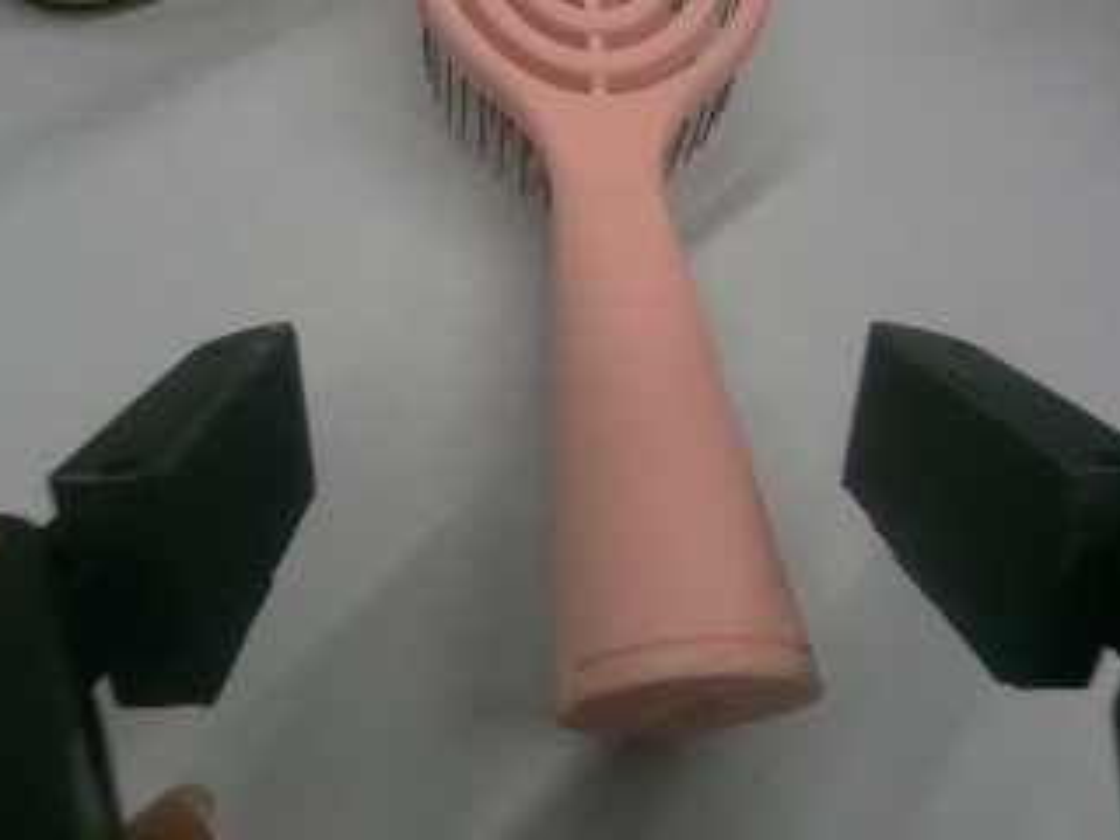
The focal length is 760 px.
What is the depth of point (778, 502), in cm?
12.7
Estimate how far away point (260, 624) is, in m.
0.111
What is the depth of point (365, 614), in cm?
11.3
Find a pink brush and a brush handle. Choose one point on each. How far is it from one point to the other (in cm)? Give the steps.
Pink brush: at (600, 75), depth ≈ 12.9 cm
Brush handle: at (684, 649), depth ≈ 7.7 cm
Difference across the image ≈ 8.2 cm
Depth difference = 12.9 − 7.7 = 5.2 cm
Total distance = √(difference across the image² + depth difference²) = √(8.2² + 5.2²) = 9.7 cm
